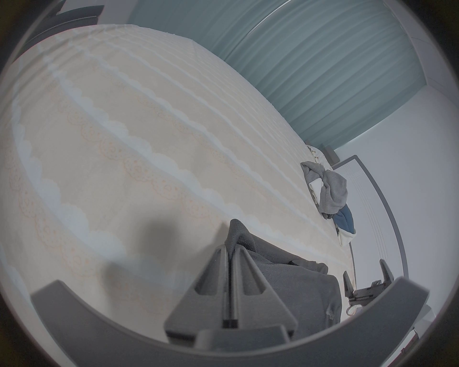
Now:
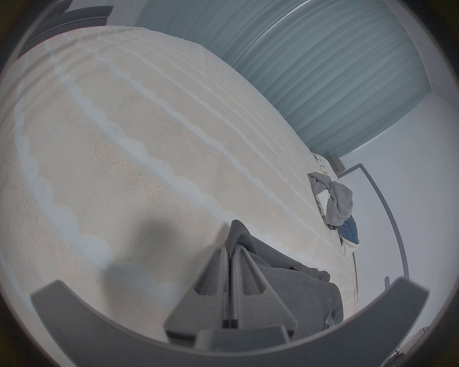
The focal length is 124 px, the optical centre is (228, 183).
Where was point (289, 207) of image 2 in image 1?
[279, 191]
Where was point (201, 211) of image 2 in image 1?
[178, 187]
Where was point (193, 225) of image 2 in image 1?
[169, 199]
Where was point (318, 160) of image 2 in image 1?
[312, 152]
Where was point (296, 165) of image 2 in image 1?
[288, 153]
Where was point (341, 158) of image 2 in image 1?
[335, 150]
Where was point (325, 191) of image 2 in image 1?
[319, 179]
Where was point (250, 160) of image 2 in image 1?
[235, 143]
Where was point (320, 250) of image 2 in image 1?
[314, 237]
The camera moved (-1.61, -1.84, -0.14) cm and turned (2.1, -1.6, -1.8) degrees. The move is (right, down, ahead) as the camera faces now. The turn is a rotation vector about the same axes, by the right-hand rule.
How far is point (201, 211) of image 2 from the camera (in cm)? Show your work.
Match in image 1: (178, 187)
Lens distortion: small
Without the rotation = (178, 187) rotated by (-2.1, 1.6, 1.8) degrees = (182, 190)
Disparity in y = 190 − 211 = -21 px
Pixels from centre = 190 − 183 = 7 px
Depth = (focal length × move down − pixels from centre × move ahead) / disparity = (124 × (-1.84) − 7 × (-0.14)) / (-21) = (-228.16 − (-0.98)) / (-21) = -227.18 / (-21) = 10.8 cm
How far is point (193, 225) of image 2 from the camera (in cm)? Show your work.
Match in image 1: (169, 199)
Lens distortion: small
Without the rotation = (169, 199) rotated by (-2.1, 1.6, 1.8) degrees = (172, 202)
Disparity in y = 202 − 225 = -23 px
Pixels from centre = 202 − 183 = 19 px
Depth = (focal length × move down − pixels from centre × move ahead) / disparity = (124 × (-1.84) − 19 × (-0.14)) / (-23) = (-228.16 − (-2.66)) / (-23) = -225.5 / (-23) = 9.8 cm
